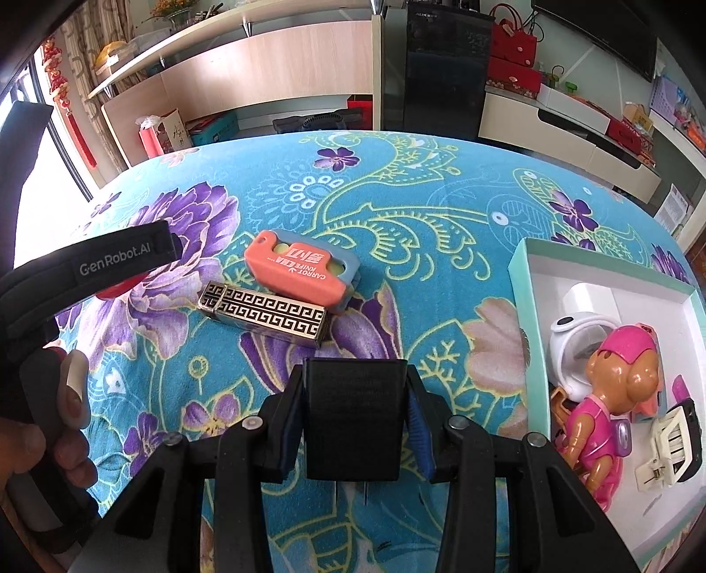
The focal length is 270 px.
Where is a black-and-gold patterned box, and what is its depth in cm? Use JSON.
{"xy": [265, 313], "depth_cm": 14.2}
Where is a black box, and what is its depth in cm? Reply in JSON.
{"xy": [355, 423], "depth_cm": 9.9}
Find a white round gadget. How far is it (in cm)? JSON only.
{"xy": [578, 348], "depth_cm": 11.6}
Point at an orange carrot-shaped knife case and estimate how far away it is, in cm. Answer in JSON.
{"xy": [305, 271], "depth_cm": 14.8}
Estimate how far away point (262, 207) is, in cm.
20.5
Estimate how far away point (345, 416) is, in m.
0.10
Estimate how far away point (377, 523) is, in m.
0.09
